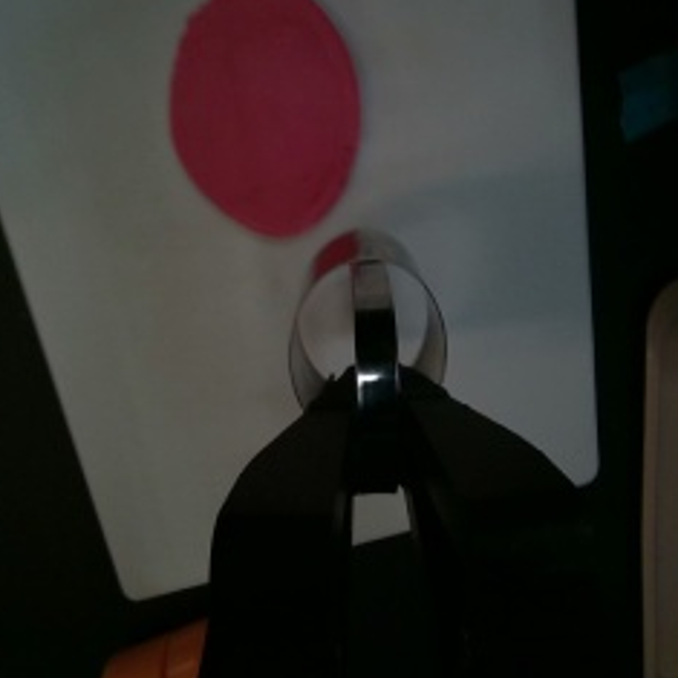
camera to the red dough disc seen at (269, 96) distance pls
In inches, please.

about 7.8 in

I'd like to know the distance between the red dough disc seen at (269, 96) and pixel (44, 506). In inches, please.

about 8.0 in

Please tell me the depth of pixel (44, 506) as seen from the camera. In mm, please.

about 247 mm

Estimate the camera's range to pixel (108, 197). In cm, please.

about 20.9 cm

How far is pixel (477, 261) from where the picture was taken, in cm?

about 21.8 cm

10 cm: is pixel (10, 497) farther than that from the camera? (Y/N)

Y

